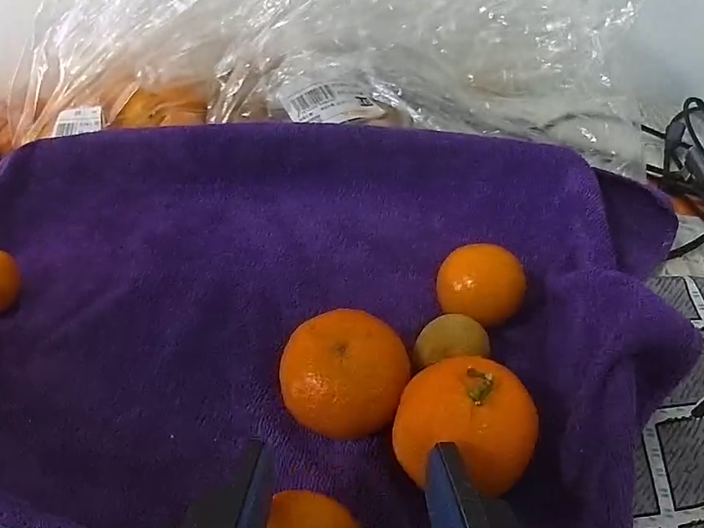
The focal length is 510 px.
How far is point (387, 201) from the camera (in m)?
0.228
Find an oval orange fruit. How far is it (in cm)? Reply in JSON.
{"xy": [471, 403], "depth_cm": 12.8}
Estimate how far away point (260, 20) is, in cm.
28.5
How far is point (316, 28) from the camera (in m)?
0.271
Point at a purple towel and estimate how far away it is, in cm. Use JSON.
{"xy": [171, 255], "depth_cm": 22.5}
